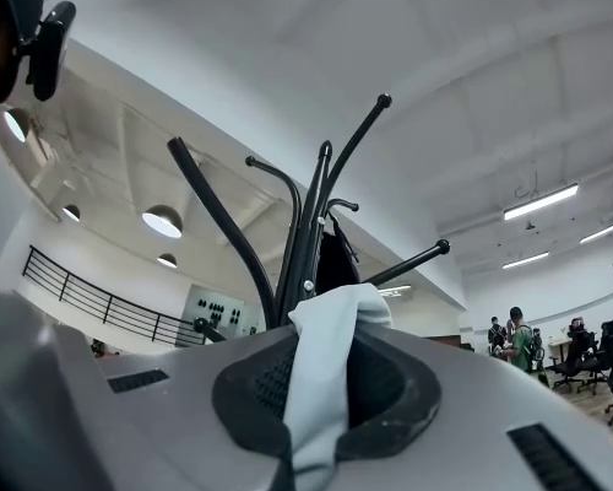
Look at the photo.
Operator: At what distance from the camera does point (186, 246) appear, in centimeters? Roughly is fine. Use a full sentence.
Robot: In camera coordinates, point (186, 246) has a depth of 522cm.
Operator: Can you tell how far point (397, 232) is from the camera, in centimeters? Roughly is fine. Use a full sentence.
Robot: The z-distance from the camera to point (397, 232) is 179cm.
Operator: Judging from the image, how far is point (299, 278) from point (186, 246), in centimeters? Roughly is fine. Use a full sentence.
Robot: The actual distance between point (299, 278) and point (186, 246) is close to 615cm.
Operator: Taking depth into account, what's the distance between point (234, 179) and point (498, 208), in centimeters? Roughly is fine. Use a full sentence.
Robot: A straight line from point (234, 179) to point (498, 208) would be 517cm long.
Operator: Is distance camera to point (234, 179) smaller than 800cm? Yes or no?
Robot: Yes.
